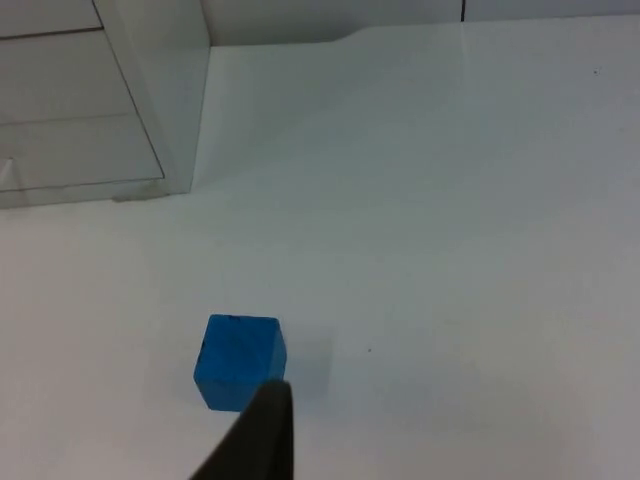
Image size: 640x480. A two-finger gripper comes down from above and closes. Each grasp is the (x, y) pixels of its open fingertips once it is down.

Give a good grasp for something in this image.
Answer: [[198, 410], [282, 329]]

